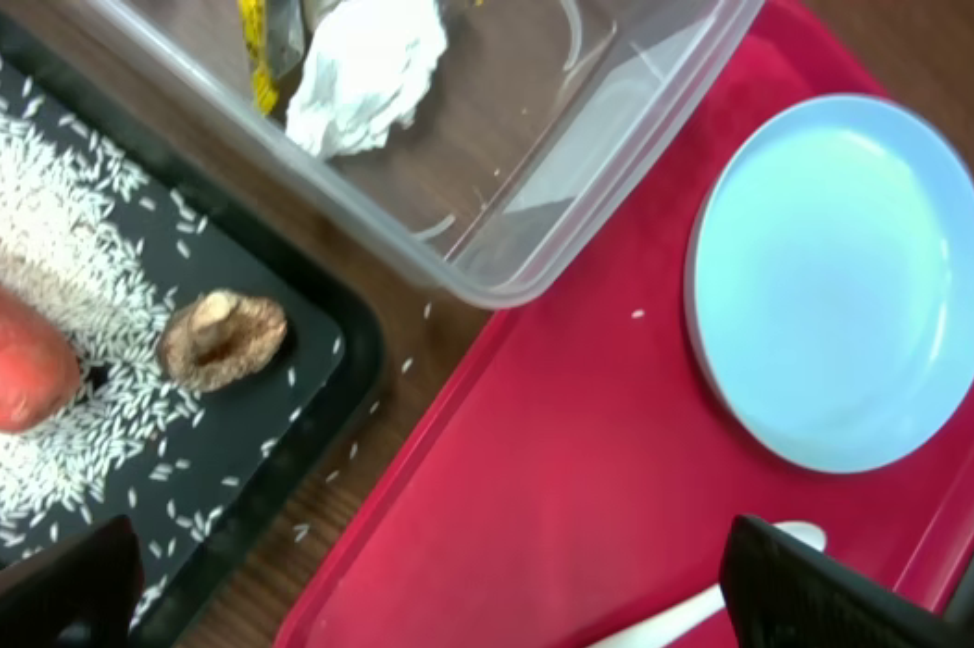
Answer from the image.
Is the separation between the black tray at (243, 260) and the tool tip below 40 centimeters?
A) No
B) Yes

B

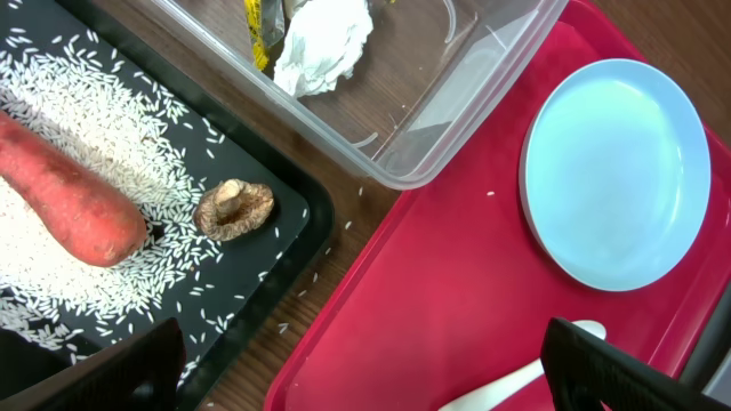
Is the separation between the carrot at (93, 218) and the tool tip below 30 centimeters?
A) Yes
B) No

A

